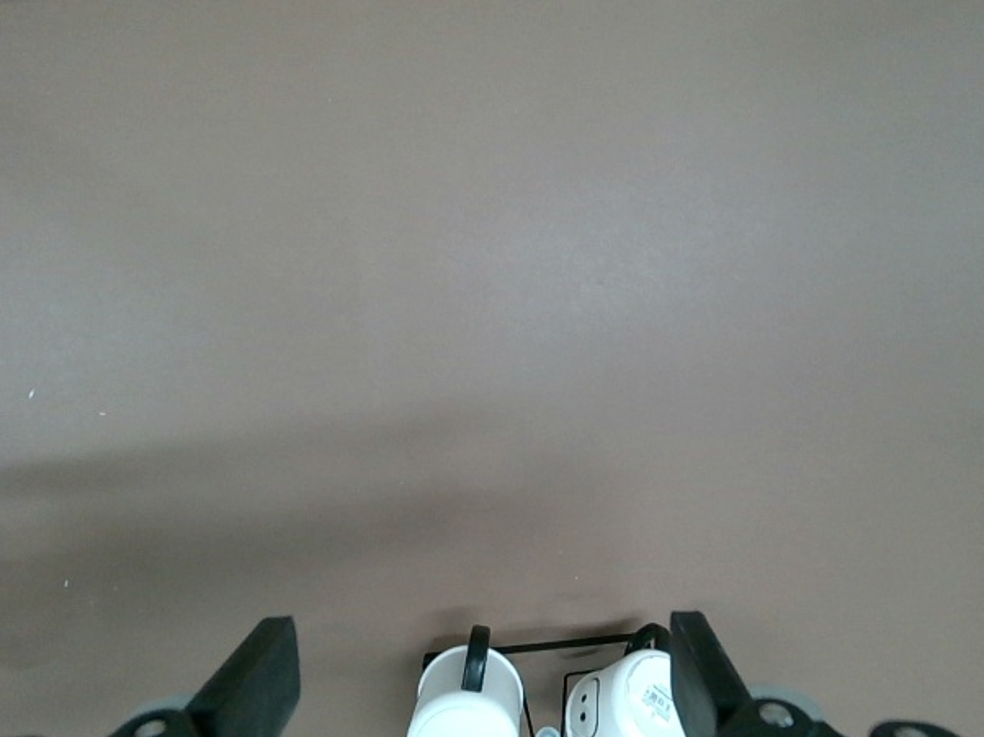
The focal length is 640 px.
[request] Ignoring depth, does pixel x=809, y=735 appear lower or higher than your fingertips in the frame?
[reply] lower
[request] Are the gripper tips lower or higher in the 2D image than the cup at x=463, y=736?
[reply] higher
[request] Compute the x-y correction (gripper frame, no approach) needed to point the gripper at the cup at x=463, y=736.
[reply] 35 millimetres to the left / 235 millimetres down
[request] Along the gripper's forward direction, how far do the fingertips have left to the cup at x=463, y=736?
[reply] 290 millimetres
